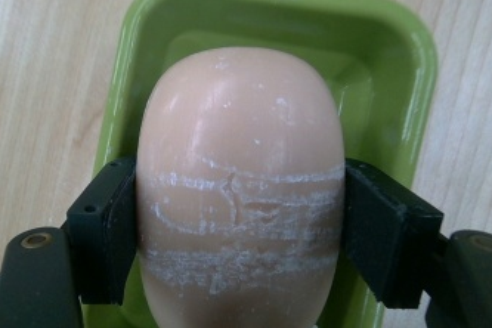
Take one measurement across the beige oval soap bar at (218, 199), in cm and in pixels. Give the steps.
Physical size ~ 4.8 cm
Endpoints: (138, 199), (342, 199)
Size in pixels = 342 - 138 = 204 px
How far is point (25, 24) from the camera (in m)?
0.131
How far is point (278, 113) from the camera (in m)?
0.068
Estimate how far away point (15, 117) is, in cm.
13.3
